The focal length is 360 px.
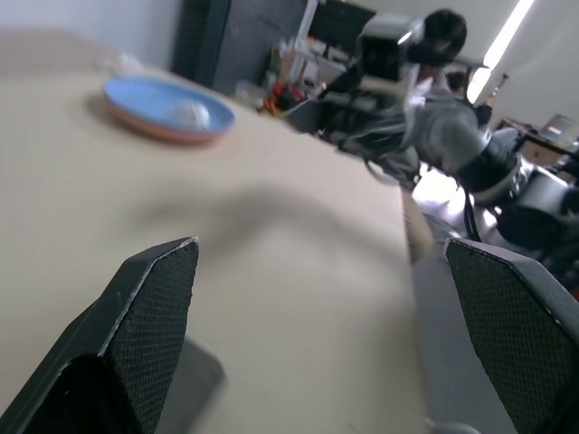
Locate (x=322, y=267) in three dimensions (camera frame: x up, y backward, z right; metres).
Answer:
(-0.050, -0.376, 0.035)

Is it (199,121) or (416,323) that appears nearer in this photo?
(416,323)

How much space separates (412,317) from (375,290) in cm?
4.5

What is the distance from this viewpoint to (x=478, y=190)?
0.389 metres

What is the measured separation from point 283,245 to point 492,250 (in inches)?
12.06

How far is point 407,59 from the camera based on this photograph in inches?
11.82

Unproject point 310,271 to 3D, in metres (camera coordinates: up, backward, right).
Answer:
(-0.053, -0.362, 0.022)

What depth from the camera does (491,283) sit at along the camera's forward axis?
80 millimetres

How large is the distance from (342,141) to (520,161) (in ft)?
0.662

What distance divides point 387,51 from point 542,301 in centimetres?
28.1

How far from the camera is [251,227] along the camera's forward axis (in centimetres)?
39.1

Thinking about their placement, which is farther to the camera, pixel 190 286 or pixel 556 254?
pixel 556 254

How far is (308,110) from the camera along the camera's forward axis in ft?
1.059

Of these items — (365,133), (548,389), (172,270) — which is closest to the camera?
(548,389)

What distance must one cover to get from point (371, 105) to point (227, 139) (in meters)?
0.304

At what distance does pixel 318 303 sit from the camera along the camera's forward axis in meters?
0.327

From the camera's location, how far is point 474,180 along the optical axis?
15.11 inches

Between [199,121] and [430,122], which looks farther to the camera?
[199,121]

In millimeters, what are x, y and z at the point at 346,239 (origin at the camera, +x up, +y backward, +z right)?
(-25, -448, 72)

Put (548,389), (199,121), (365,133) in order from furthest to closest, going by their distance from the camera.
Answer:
(199,121) > (365,133) > (548,389)

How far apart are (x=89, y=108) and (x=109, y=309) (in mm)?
525

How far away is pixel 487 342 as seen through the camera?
81 millimetres

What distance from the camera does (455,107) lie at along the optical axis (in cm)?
35.9
